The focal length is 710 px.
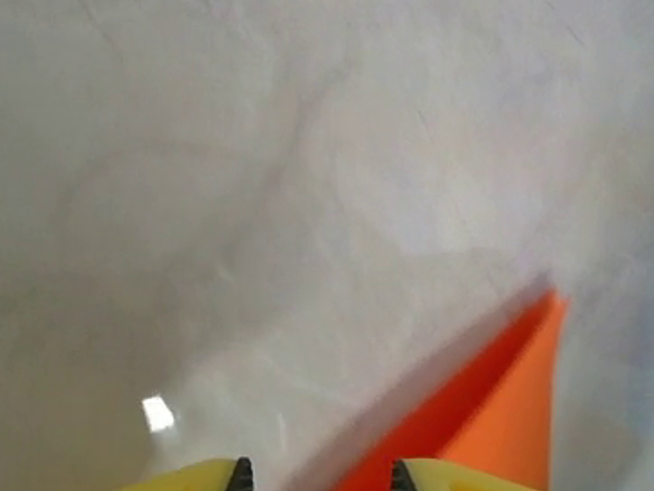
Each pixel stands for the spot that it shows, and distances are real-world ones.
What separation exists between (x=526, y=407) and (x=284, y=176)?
0.338 ft

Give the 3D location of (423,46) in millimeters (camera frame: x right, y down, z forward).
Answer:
(16, -33, 117)

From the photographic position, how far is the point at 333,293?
115mm

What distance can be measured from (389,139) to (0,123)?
6.3 centimetres

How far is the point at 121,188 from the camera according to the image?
8.2cm

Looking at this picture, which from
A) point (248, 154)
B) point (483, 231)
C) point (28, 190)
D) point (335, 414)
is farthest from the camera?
point (483, 231)

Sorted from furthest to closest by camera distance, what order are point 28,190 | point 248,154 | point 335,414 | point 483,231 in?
point 483,231, point 335,414, point 248,154, point 28,190

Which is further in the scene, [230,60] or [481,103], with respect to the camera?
[481,103]

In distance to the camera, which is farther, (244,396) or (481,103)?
(481,103)

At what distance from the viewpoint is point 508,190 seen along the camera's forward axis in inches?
5.89

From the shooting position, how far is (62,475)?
86 mm

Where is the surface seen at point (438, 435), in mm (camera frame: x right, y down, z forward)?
(22, 38, 142)

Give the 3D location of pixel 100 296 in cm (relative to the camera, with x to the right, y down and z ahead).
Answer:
(-2.7, 0.6, 8.3)

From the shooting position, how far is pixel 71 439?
8.5 centimetres

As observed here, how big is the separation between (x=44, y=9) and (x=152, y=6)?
0.01 meters

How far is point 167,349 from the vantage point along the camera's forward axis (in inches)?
3.65

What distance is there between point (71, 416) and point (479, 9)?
0.10 meters

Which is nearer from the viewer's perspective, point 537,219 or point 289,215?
point 289,215

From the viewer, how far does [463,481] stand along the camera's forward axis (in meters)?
0.08

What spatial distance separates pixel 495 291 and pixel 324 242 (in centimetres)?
6.0

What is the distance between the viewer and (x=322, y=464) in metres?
0.12

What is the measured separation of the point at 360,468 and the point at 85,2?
0.308ft

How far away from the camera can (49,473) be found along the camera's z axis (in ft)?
0.28
